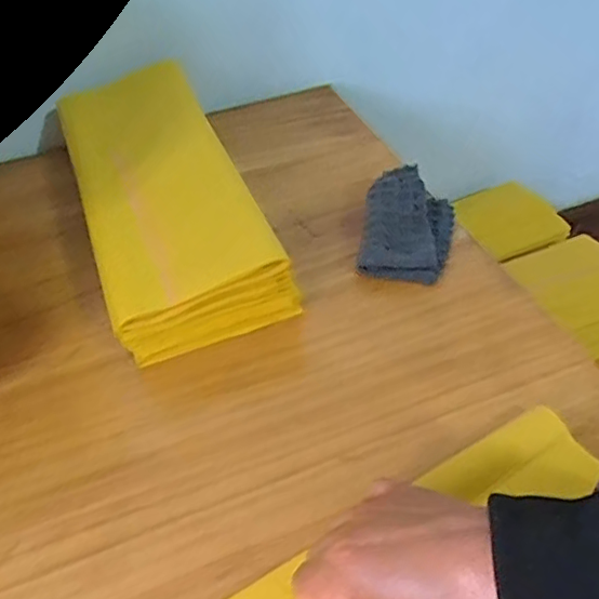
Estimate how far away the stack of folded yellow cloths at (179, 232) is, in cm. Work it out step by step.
Edge pixels: (127, 75), (217, 341)
True size ≈ 24.0 cm
Apparent size = √((217 − 127)² + (341 − 75)²) = 281 px
Focal length ≈ 630 px
Depth = focal length × true size / apparent size = 630 × 24.0 / 281 = 53.8 cm
